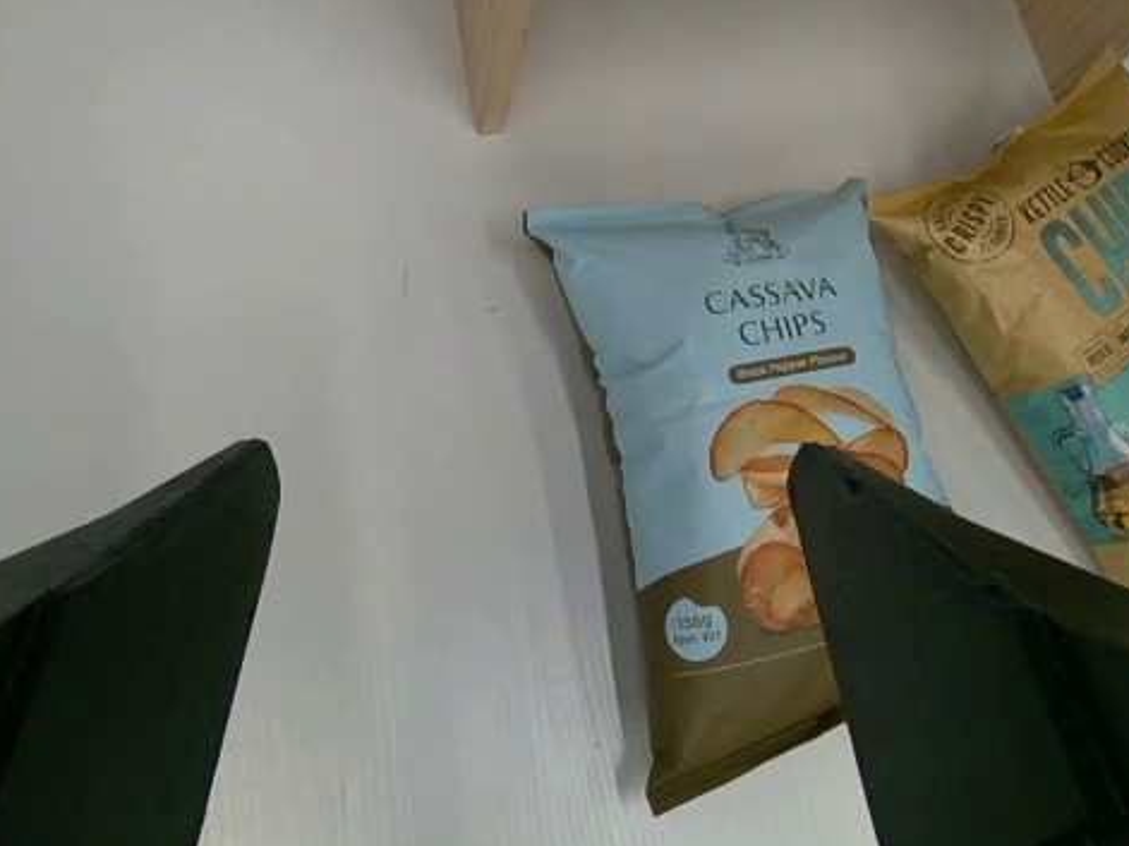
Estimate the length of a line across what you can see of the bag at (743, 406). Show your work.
Real span ≈ 25.2 cm
Edge pixels: (700, 207), (814, 735)
Apparent span = sqrt((814 - 700)^2 + (735 - 207)^2) = 540 px
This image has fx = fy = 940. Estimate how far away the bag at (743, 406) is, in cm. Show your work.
Depth = focal length * real span / apparent span = 940 * 25.2 / 540 = 43.9 cm
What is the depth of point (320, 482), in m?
0.445
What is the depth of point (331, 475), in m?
0.446
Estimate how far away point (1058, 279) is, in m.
0.466
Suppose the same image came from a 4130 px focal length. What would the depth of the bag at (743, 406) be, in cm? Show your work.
Depth = focal length * real span / apparent span = 4130 * 25.2 / 540 = 192.7 cm
